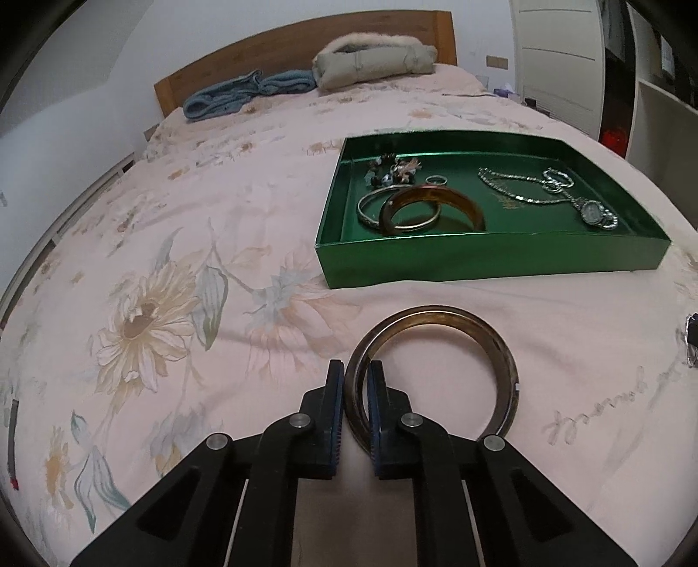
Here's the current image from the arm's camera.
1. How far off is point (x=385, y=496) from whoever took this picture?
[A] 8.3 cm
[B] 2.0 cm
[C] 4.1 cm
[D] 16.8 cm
A
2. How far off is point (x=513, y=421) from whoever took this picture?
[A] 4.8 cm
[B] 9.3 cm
B
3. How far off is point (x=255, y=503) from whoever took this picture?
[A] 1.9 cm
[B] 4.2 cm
B
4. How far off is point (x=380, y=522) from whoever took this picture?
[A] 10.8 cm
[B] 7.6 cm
B
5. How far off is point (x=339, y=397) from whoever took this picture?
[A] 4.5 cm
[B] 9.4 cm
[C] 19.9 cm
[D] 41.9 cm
B
